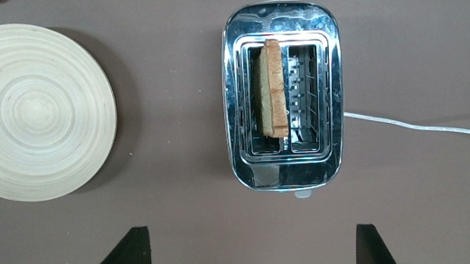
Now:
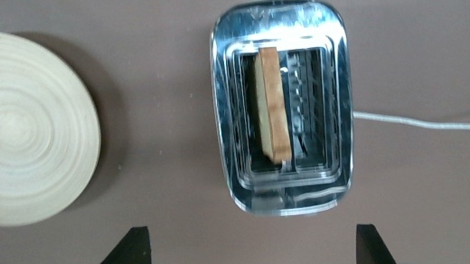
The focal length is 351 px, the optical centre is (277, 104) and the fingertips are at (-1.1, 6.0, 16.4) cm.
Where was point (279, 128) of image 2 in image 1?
[279, 108]
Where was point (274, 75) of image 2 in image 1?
[276, 63]
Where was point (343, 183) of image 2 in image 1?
[334, 163]
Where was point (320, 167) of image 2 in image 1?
[313, 151]
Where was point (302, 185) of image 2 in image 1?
[297, 164]
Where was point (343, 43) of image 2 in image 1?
[336, 41]
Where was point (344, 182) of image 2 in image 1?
[335, 162]
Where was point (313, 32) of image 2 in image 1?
[310, 30]
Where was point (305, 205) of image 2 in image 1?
[298, 183]
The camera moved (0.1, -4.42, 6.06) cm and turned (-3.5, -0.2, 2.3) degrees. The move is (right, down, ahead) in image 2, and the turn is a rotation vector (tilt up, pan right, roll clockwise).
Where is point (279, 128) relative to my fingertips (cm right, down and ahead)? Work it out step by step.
Same point in image 1: (279, 108)
Lens distortion: small
Corrected for the turn = (279, 108) rotated by (3.5, 0.2, -2.3) degrees = (280, 86)
Shift in y = 86 − 128 = -42 px
Pixels from centre = 86 − 104 = -18 px
Depth = (focal length × move down − pixels from centre × move ahead) ÷ shift = (351 × (-4.42) − (-18) × 6.06) ÷ (-42) = (-1551.42 − (-109.08)) ÷ (-42) = -1442.34 ÷ (-42) = 34.3 cm
Right of the camera = (x − centre x) × depth ÷ focal length = (279 − 277) × 34.3 ÷ 351 = 0.2 cm
Down from the camera = (y − centre y) × depth ÷ focal length = (128 − 104) × 34.3 ÷ 351 = 2.3 cm
Offset = (right, down, depth) − fingertips = (0.2, 2.3, 34.3) − (-1.1, 6.0, 16.4) = (1.3, -3.7, 17.9) cm
Would closing now pinch that exact spot? no
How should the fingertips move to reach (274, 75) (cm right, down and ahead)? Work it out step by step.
Same point in image 1: (276, 63)
Lens distortion: small
Corrected for the turn = (276, 63) rotated by (3.5, 0.2, -2.3) degrees = (275, 41)
Shift in y = 41 − 75 = -34 px
Pixels from centre = 41 − 104 = -63 px
Depth = (focal length × move down − pixels from centre × move ahead) ÷ shift = (351 × (-4.42) − (-63) × 6.06) ÷ (-34) = (-1551.42 − (-381.78)) ÷ (-34) = -1169.64 ÷ (-34) = 34.4 cm
Right of the camera = (x − centre x) × depth ÷ focal length = (274 − 277) × 34.4 ÷ 351 = -0.3 cm
Down from the camera = (y − centre y) × depth ÷ focal length = (75 − 104) × 34.4 ÷ 351 = -2.8 cm
Offset = (right, down, depth) − fingertips = (-0.3, -2.8, 34.4) − (-1.1, 6.0, 16.4) = (0.8, -8.8, 18.0) cm
Would closing now pinch that exact spot? no
